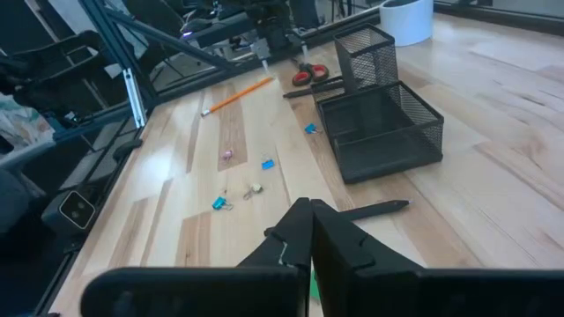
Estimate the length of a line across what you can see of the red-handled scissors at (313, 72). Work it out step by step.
Physical span ≈ 6.4 cm
Opposite edges: (298, 72), (329, 72)
Span in pixels = 329 - 298 = 31 px
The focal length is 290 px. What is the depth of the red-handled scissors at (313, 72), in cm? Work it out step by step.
Depth = focal length * physical span / span in pixels = 290 * 6.4 / 31 = 59.9 cm
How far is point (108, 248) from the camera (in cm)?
34.6
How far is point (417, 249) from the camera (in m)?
0.228
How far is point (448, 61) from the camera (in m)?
0.458
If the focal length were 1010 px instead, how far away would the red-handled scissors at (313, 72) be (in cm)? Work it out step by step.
Depth = focal length * physical span / span in pixels = 1010 * 6.4 / 31 = 208.5 cm
